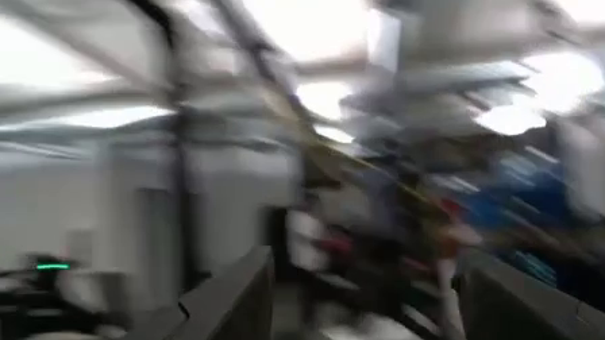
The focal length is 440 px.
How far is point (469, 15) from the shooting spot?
3.29 metres

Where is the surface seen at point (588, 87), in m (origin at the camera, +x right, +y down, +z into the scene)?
(2.395, -0.697, 3.568)

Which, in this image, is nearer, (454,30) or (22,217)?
(454,30)

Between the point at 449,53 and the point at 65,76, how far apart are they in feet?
10.55

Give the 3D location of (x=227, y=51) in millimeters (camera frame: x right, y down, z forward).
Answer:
(-582, -925, 3510)

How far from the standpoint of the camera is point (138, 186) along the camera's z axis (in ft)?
14.72

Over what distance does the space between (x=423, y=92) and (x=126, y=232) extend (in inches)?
121.90

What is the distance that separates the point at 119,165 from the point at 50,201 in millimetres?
703

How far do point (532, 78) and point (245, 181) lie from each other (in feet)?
8.42

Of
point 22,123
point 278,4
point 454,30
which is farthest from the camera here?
point 22,123

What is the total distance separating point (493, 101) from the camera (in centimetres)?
374.0

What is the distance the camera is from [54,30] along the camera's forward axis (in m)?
3.16

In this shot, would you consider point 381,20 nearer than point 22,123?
Yes

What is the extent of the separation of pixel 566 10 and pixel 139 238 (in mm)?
4181

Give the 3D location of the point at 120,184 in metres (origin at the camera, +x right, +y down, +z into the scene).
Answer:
(-1.810, 0.145, 4.461)

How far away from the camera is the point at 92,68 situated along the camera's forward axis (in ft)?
12.06

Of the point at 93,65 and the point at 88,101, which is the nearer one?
the point at 93,65

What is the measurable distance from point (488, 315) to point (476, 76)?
4085 millimetres

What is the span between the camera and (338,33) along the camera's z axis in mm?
3410

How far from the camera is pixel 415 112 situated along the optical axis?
3762 mm

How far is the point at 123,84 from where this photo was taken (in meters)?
3.89

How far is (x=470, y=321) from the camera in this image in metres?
0.09

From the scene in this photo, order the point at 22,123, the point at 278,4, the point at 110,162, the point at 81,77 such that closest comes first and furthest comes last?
the point at 278,4 → the point at 81,77 → the point at 22,123 → the point at 110,162
